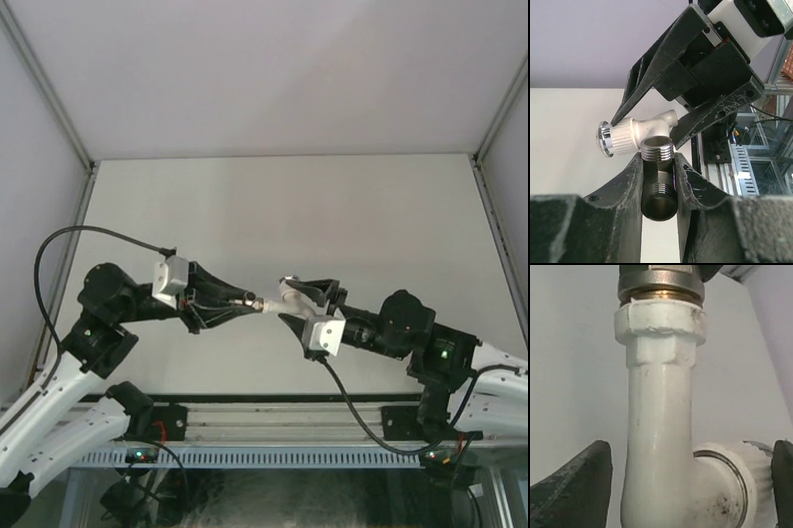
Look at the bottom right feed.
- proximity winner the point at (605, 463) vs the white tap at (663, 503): white tap at (663, 503)
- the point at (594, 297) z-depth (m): 0.62
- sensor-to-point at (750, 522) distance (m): 0.13
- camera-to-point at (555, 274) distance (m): 0.59
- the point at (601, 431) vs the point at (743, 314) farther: point at (743, 314)
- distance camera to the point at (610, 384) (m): 0.56
